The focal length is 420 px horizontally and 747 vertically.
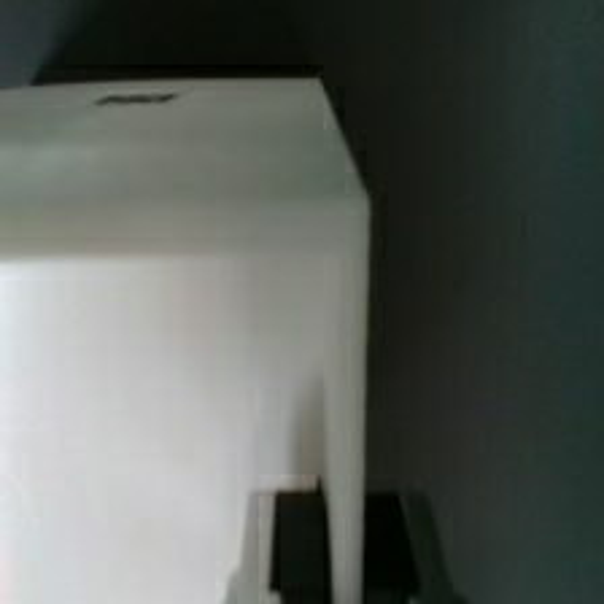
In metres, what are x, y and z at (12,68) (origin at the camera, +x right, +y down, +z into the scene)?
(-0.112, -0.049, 0.163)

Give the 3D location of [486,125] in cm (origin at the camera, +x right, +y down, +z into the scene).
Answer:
(7.2, -3.9, 17.0)

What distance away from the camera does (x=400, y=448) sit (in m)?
0.20

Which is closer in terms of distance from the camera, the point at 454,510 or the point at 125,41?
the point at 125,41

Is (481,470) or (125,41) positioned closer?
(125,41)

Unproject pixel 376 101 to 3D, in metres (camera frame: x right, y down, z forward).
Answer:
(0.027, -0.043, 0.168)

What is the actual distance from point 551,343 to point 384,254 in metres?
0.08

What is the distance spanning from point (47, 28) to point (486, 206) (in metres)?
0.18

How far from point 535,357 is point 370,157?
90mm

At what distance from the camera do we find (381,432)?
0.639 feet

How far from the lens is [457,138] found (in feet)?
0.56

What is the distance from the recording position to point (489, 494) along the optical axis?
20.2cm

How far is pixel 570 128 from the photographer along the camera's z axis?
6.74 inches

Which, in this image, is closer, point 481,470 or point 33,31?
point 33,31

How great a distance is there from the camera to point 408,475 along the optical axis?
0.655 feet

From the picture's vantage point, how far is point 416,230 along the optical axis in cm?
17.7

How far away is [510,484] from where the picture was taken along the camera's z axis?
0.20m

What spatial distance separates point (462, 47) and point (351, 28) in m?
0.04

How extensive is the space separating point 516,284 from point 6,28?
211 millimetres

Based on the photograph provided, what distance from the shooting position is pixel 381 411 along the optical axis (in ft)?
0.63
